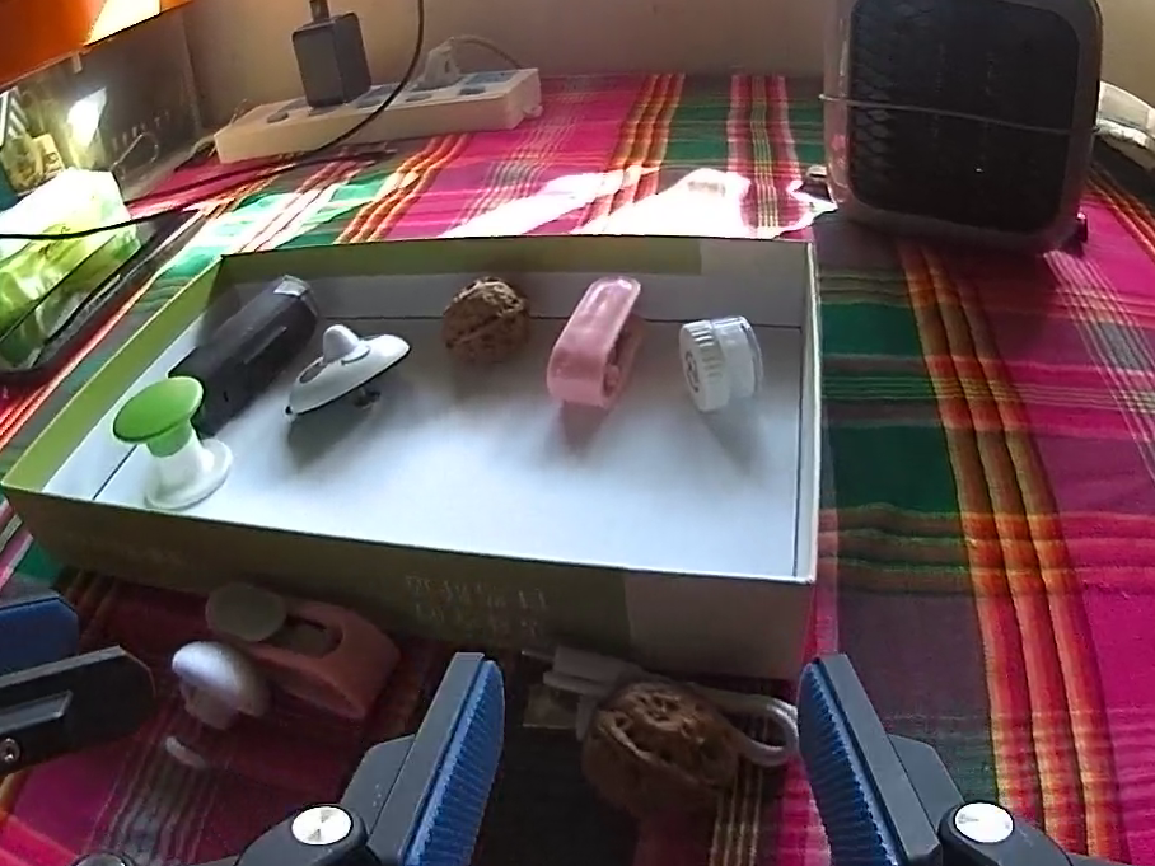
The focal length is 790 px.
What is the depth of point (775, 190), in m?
0.363
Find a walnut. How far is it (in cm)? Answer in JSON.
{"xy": [490, 314], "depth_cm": 25.1}
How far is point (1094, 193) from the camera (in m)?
0.376
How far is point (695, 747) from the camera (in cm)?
13.8
